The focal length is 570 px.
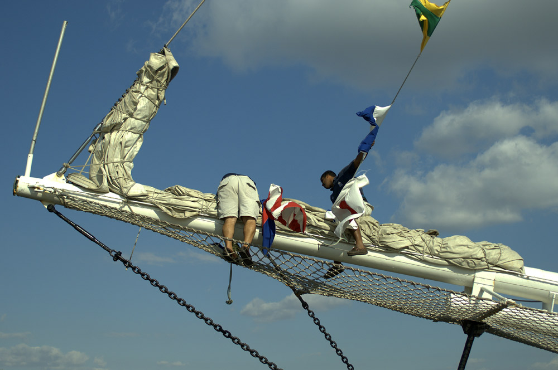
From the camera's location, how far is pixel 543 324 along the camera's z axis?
616 centimetres

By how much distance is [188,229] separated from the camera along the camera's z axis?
20.5ft

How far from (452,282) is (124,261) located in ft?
12.3

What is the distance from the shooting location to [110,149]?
6629 millimetres

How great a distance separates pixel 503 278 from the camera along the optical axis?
646 centimetres

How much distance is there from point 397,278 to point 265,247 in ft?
4.77

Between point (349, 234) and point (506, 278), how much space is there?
1840 millimetres

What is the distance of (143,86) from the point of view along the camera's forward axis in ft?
22.9

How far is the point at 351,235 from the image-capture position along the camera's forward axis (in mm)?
6543

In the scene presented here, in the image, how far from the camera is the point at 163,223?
6344mm

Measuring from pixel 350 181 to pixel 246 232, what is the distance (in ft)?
4.30

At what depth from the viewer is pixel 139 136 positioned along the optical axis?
22.7ft

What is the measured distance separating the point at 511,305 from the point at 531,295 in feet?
3.38

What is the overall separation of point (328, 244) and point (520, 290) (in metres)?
2.25

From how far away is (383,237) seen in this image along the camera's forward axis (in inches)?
255

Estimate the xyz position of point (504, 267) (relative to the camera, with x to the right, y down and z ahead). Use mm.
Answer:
(2556, 934, 6465)

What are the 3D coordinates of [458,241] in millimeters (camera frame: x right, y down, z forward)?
(2063, 651, 6551)

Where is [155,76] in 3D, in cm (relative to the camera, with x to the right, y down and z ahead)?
(-153, -135, 704)
